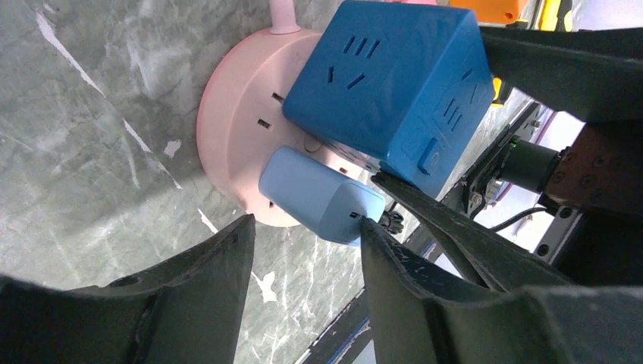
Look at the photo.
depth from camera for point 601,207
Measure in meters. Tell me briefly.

Point 601,207 appears at a camera distance of 0.131 m.

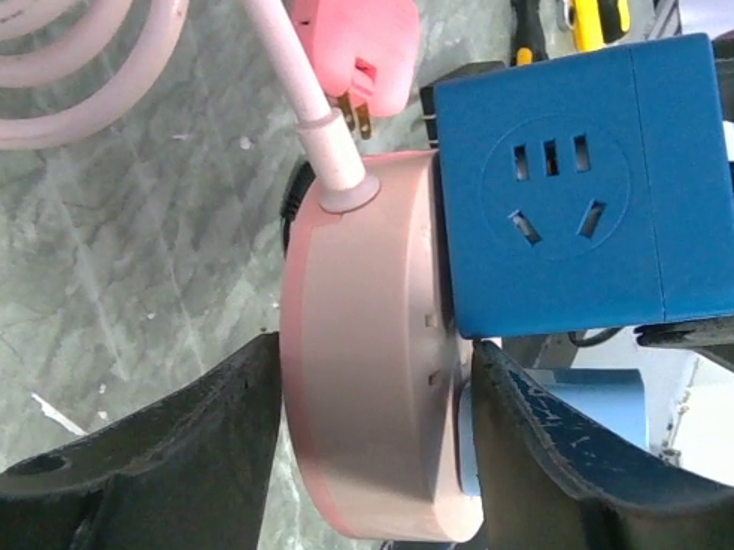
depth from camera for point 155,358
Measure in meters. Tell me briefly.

Point 155,358 appears at a camera distance of 0.234 m.

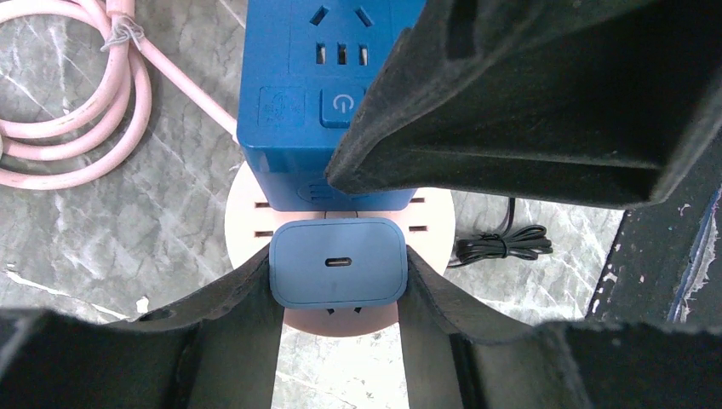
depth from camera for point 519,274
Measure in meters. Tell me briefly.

Point 519,274 appears at a camera distance of 0.234 m.

